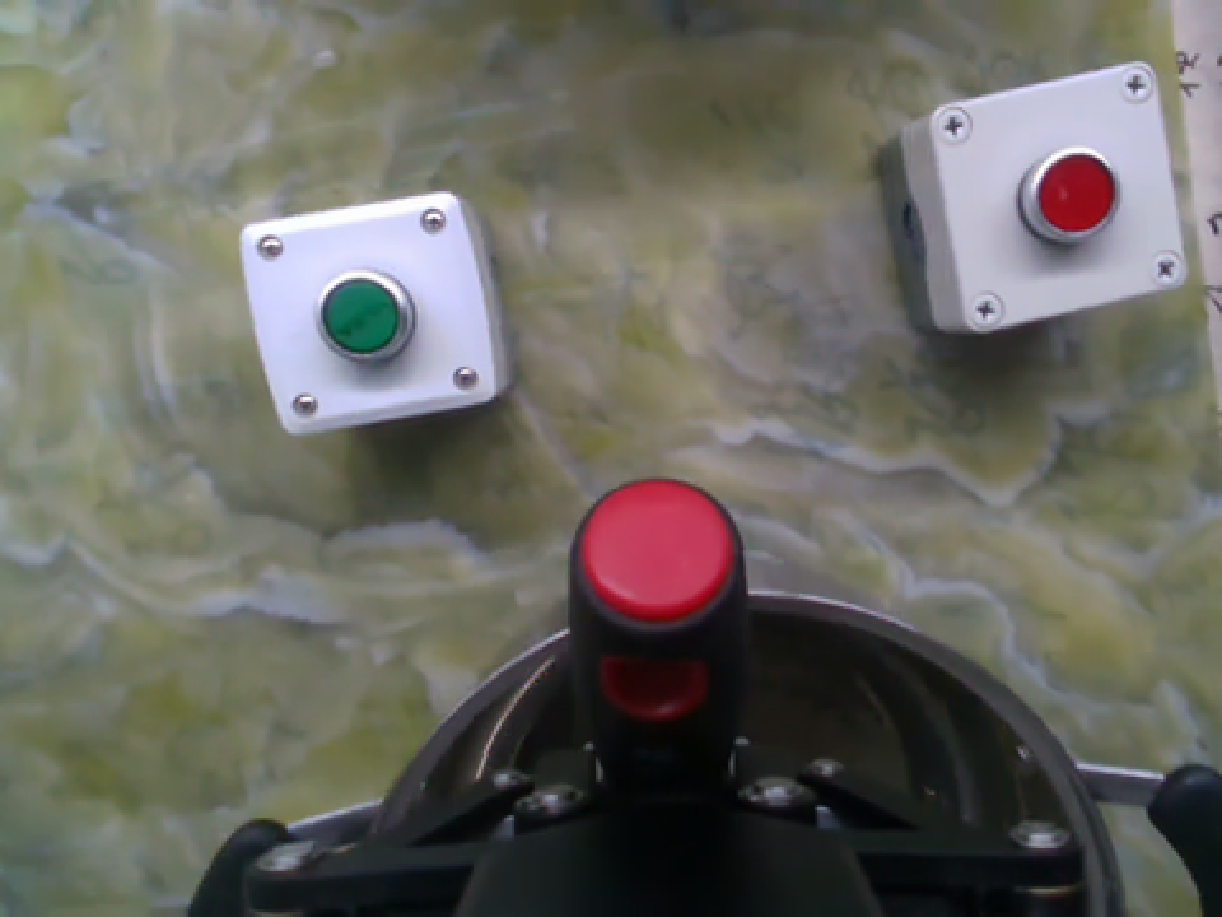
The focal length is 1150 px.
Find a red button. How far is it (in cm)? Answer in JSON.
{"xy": [1070, 192], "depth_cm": 35.7}
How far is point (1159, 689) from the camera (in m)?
0.479
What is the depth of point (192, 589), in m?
0.453
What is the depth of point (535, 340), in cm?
44.9
